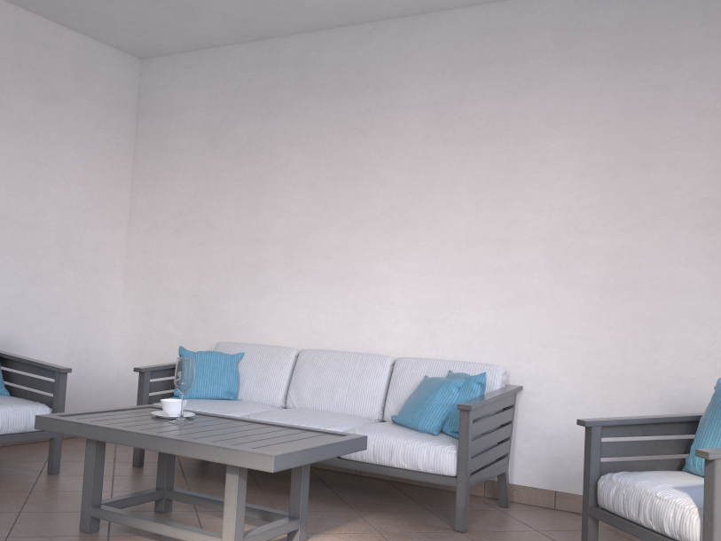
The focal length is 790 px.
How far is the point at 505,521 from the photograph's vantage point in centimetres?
399

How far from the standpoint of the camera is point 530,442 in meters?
4.42

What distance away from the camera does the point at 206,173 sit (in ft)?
18.7

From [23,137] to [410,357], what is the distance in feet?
9.68

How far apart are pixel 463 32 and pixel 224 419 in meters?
2.75

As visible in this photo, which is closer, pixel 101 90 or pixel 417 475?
pixel 417 475

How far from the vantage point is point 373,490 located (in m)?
4.50

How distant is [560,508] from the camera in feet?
14.2

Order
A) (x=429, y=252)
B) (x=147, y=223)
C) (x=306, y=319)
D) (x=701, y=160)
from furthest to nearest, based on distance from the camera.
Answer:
(x=147, y=223) > (x=306, y=319) > (x=429, y=252) > (x=701, y=160)

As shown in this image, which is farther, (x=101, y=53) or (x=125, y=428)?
(x=101, y=53)

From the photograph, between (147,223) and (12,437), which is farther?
(147,223)

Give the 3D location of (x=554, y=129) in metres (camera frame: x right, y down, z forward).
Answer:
(1.10, -0.80, 4.49)

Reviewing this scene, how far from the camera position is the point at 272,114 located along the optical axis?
5.44 m

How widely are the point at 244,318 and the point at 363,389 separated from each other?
1.20 m

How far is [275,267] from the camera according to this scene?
210 inches

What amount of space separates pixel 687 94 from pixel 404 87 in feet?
5.41

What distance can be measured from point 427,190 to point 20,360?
8.66ft

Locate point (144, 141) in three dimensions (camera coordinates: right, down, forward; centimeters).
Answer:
(-167, -100, 601)

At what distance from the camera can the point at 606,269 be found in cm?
430

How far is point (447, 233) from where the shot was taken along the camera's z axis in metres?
4.75

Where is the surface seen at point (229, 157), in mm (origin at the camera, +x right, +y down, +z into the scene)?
(-941, -811, 5594)

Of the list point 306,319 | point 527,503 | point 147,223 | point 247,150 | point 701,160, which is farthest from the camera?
point 147,223

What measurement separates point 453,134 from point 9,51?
2939 mm
